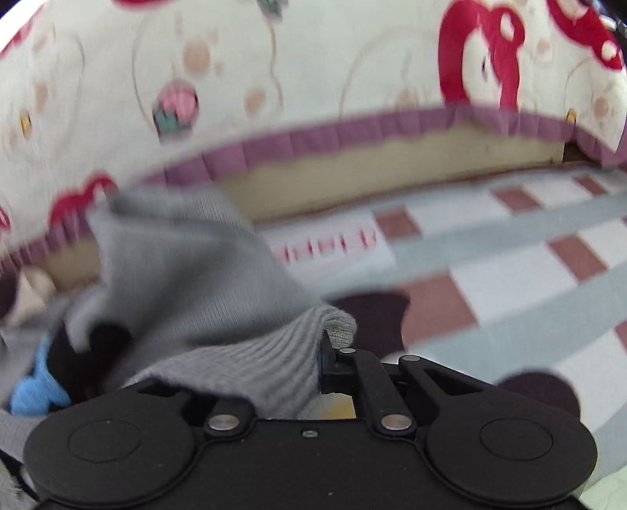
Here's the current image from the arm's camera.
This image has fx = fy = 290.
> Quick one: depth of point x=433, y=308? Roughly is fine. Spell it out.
twenty-three centimetres
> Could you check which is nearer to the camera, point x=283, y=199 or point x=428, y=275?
point x=428, y=275
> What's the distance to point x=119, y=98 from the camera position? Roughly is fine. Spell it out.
twenty-six centimetres
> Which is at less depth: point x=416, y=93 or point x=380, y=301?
point x=380, y=301
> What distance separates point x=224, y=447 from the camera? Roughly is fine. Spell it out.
five centimetres
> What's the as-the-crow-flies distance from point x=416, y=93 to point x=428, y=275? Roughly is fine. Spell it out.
twenty-four centimetres
